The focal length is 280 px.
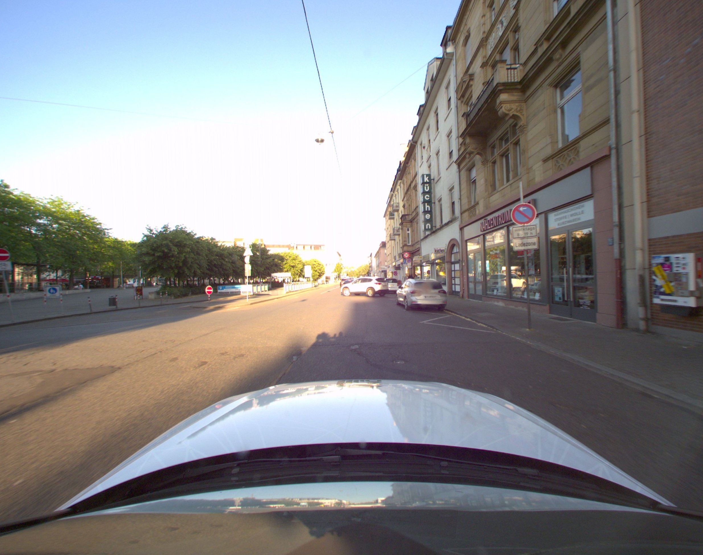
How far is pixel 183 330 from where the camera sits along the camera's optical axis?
29.3 ft

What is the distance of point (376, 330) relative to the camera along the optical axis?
776cm

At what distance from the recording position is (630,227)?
6.54 meters

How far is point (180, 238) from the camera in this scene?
2707 cm

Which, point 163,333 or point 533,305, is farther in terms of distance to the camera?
point 533,305

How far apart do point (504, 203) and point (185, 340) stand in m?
12.9

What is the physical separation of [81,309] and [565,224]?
27.5 meters

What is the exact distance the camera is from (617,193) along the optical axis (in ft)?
22.4

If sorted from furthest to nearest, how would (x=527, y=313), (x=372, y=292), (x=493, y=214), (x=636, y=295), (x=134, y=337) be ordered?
(x=372, y=292)
(x=493, y=214)
(x=527, y=313)
(x=134, y=337)
(x=636, y=295)

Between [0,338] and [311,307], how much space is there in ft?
35.1

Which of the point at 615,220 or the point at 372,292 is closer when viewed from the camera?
the point at 615,220

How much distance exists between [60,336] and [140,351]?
16.8ft

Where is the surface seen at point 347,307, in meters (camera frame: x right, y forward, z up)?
(-0.22, 14.27, -1.53)

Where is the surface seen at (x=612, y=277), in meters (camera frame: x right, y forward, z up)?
(6.78, 7.04, 0.01)

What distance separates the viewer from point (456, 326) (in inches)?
330

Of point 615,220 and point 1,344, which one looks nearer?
point 615,220

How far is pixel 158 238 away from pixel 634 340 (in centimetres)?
3294

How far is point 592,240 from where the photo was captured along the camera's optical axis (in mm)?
7619

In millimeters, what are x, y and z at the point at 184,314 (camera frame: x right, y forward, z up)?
(-8860, 14840, -1956)

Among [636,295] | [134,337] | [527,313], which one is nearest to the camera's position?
[636,295]

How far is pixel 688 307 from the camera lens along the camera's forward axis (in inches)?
209

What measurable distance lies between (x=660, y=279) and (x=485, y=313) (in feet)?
16.8

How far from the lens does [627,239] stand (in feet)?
21.8
